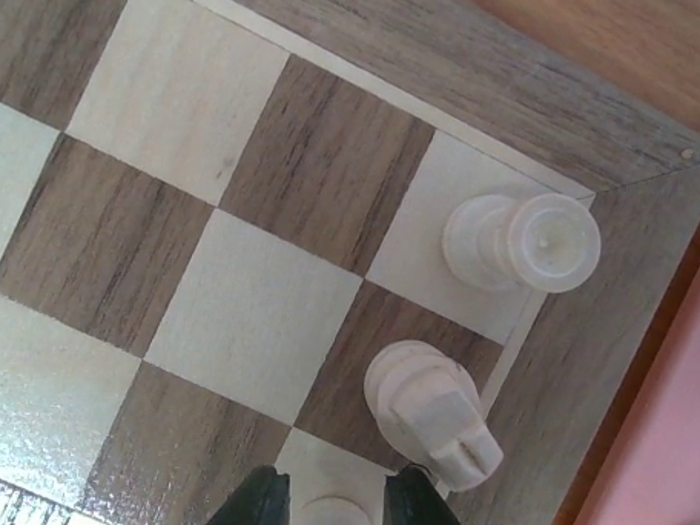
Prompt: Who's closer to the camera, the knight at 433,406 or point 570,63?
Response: the knight at 433,406

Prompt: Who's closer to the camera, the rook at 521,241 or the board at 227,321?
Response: the rook

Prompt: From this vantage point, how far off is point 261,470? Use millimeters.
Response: around 87 millimeters

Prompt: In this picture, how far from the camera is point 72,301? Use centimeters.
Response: around 10.5 centimeters

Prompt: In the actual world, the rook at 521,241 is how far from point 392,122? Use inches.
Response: around 1.6 inches

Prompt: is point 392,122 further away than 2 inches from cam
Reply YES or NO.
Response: YES

